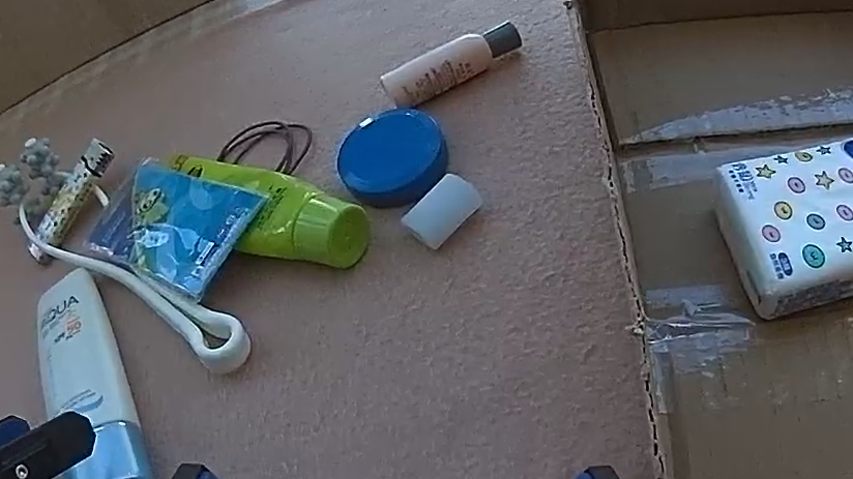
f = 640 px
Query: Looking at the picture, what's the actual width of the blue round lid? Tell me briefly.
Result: From the image, the width of the blue round lid is estimated at 4.9 cm.
